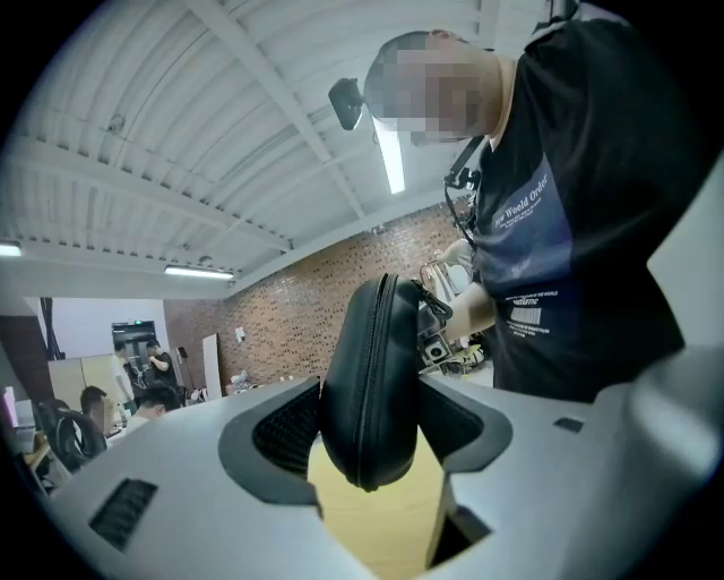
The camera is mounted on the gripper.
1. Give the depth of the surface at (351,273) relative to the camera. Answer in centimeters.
around 277.8 cm
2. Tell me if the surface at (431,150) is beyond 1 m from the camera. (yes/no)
yes
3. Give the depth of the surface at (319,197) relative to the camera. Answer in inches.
around 89.4 in
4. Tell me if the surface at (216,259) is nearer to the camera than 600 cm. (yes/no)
yes
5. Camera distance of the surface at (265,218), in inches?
around 88.2 in
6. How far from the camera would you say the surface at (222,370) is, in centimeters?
around 353.7 cm
